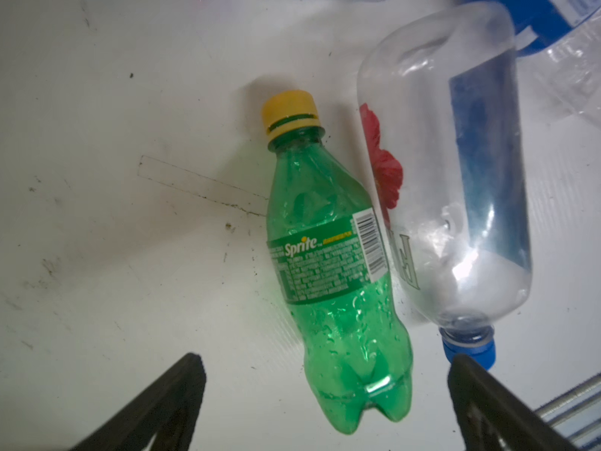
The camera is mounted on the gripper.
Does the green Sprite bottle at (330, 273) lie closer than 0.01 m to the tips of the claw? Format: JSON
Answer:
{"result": false}
